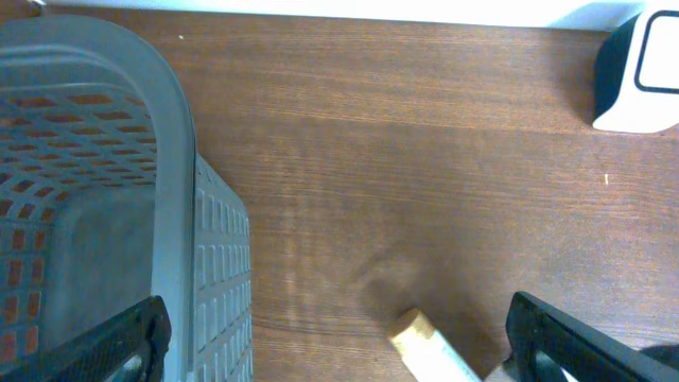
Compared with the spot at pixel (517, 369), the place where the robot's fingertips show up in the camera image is higher.
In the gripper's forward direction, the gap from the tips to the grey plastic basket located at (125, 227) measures 294 millimetres.
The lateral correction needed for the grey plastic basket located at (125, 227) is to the left.
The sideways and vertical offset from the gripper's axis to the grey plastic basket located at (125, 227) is 270 millimetres to the left and 157 millimetres down.
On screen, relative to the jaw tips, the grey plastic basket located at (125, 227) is higher.
